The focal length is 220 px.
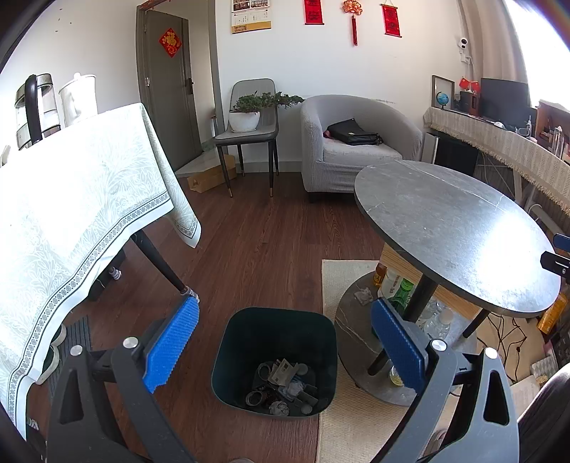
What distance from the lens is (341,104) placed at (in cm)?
136.5

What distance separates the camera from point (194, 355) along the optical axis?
61.3 centimetres

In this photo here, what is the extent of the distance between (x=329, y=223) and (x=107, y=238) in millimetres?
1053

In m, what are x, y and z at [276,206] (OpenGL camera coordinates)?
(-0.043, 0.188, -1.382)

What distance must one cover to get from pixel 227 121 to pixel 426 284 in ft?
6.11

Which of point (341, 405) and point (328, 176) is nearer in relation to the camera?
point (341, 405)

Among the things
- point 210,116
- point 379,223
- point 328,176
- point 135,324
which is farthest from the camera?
point 210,116

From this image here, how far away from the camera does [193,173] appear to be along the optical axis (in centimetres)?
206.1

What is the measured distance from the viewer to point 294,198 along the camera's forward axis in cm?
144.8

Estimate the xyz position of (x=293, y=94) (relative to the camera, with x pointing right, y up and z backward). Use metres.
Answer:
(0.084, 1.105, -1.452)

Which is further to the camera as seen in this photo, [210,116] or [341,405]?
[210,116]

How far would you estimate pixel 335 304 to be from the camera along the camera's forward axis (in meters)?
0.76

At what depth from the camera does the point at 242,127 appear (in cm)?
133.5

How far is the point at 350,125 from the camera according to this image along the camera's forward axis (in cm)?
134.9

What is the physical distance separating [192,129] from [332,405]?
295.3 cm

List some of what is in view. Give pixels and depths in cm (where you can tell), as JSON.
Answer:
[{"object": "round grey table", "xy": [452, 228], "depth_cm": 24.5}, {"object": "beige rug", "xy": [349, 420]}, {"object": "pale green cloth", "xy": [71, 214]}, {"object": "plant", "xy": [249, 118], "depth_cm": 128.6}, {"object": "grey armchair", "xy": [361, 154], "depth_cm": 109.3}, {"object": "dark green trash bin", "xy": [276, 326], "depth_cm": 47.7}]

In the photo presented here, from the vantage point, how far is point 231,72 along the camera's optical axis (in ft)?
4.50

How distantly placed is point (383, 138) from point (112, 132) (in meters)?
1.45
